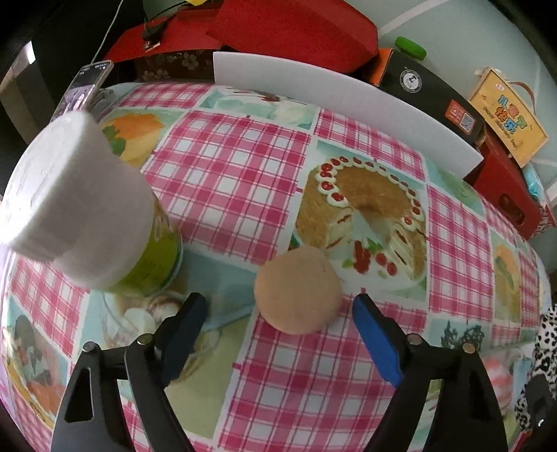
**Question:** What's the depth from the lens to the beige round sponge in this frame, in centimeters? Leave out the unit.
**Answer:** 10.8

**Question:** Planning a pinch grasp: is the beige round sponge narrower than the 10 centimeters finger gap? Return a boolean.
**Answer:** true

